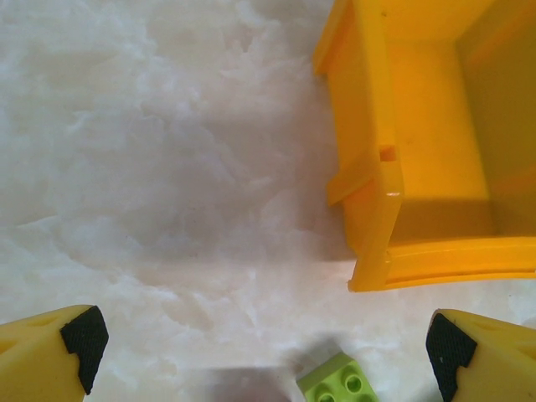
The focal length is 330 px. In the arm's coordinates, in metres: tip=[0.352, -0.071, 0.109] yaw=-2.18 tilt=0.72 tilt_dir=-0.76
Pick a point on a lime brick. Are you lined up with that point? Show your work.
Lime brick: pixel (343, 387)
Spot straight below the gripper: (242, 306)
Offset right in the picture ≈ 0.051 m
Offset up in the picture ≈ -0.038 m
Picture right, in the arm's axes = (cos(yaw), sin(yaw)) = (cos(-2.18), sin(-2.18)) = (-0.572, -0.820)
Picture up, in the arm's axes = (-sin(yaw), cos(yaw)) = (0.820, -0.572)
Move = offset right × picture right + offset up × picture up = 0.051 × (-0.572, -0.820) + (-0.038) × (0.820, -0.572) = (-0.060, -0.020) m
Target = tip + move = (0.352, -0.071) + (-0.060, -0.020) = (0.292, -0.091) m
Distance to move = √((-0.060)² + (-0.020)²) = 0.063 m
Lined up (within 0.02 m)? 0.063 ≥ 0.02, so no
